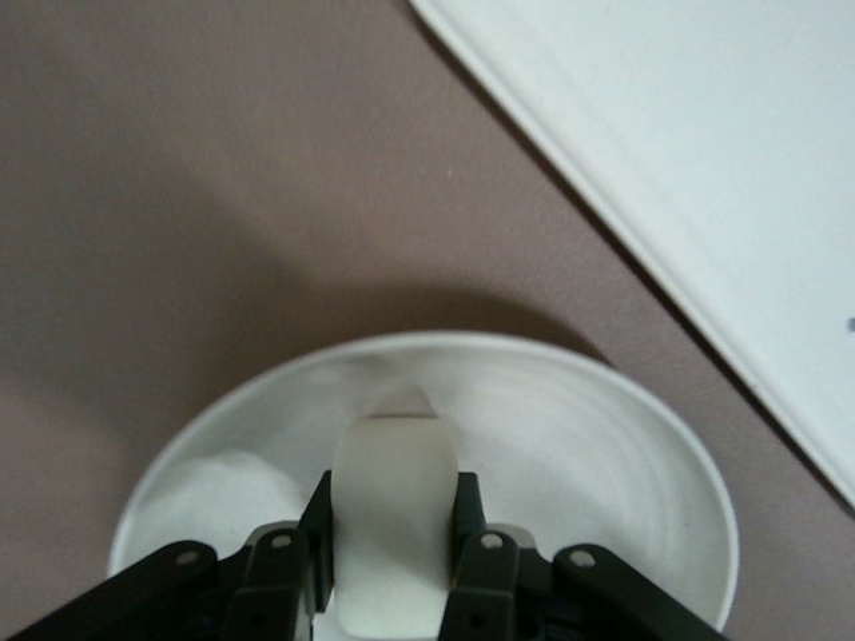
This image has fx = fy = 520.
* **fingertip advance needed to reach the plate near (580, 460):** 6mm.
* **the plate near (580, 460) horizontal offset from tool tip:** 59mm to the right.
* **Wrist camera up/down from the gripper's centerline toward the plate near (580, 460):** Up.
